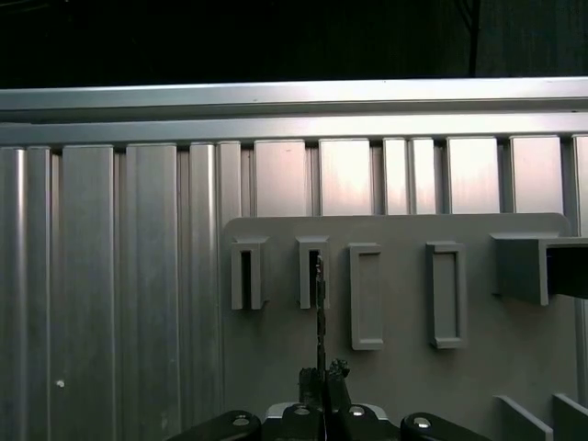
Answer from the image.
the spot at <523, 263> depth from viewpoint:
7.5 inches.
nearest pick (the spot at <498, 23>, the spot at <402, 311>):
The spot at <402, 311>.
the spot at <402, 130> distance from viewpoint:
8.8 inches.
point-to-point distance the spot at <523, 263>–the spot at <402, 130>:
4.0 inches.
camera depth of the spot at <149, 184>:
8.8 inches.
